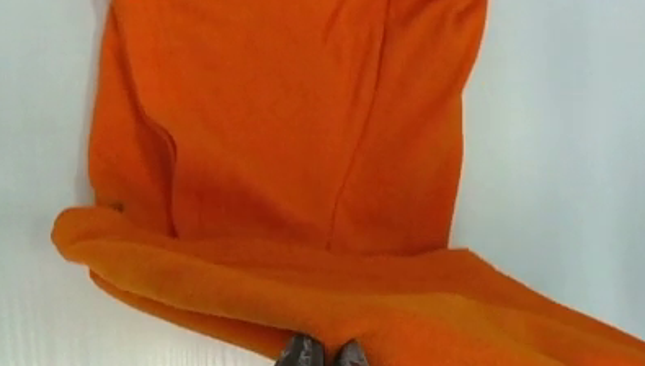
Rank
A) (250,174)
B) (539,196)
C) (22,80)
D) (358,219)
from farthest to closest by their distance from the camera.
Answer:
(539,196) → (358,219) → (250,174) → (22,80)

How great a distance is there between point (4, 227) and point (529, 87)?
0.33m

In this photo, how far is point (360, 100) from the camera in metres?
0.39

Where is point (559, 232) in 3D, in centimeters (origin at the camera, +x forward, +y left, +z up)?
(47.7, -16.1, -3.4)

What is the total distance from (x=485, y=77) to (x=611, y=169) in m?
0.13

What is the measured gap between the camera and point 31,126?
306 millimetres

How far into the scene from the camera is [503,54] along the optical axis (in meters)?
0.46

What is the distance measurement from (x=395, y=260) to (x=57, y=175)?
16.2cm

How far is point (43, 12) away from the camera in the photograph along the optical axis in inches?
12.34

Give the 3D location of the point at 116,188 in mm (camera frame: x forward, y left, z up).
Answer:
(319, 92, -3)

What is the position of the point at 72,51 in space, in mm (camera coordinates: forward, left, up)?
(318, 110, 57)

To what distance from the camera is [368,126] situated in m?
0.39

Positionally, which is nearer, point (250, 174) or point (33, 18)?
point (33, 18)

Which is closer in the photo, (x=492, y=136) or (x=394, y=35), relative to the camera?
(x=394, y=35)

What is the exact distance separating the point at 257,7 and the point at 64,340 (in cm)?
18.6

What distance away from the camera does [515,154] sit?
18.12 inches

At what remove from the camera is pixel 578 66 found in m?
0.50

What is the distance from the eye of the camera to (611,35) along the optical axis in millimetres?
520

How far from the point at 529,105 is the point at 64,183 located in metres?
0.30

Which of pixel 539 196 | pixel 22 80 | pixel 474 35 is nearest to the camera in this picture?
pixel 22 80

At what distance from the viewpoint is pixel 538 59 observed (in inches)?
18.79

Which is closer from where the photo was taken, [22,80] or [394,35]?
[22,80]

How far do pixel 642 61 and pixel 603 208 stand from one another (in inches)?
4.74
